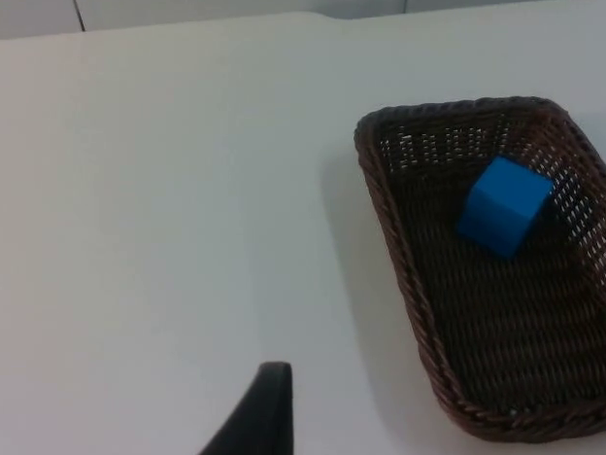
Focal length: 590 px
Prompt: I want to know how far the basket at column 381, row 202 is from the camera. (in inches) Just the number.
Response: 17

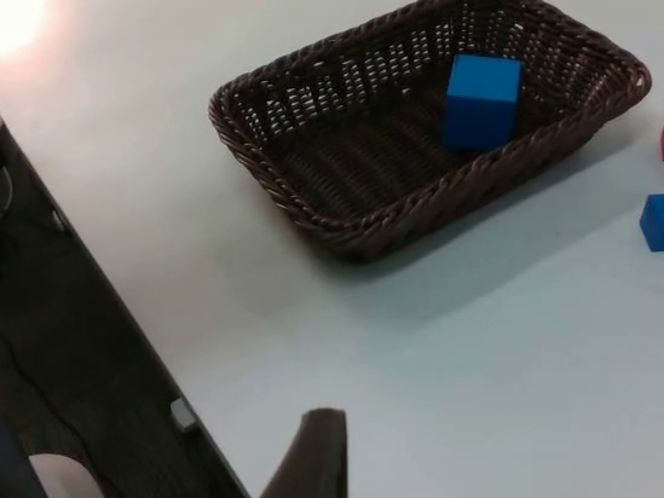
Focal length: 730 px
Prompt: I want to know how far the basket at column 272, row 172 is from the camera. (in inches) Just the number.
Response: 19

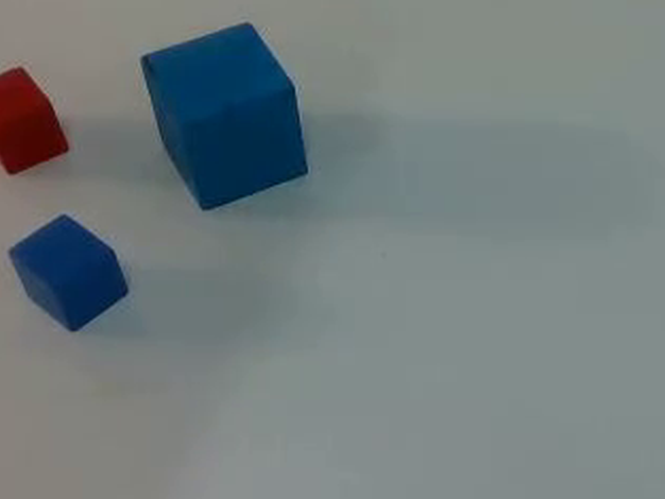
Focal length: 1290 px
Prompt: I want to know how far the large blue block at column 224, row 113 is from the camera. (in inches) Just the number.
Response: 21

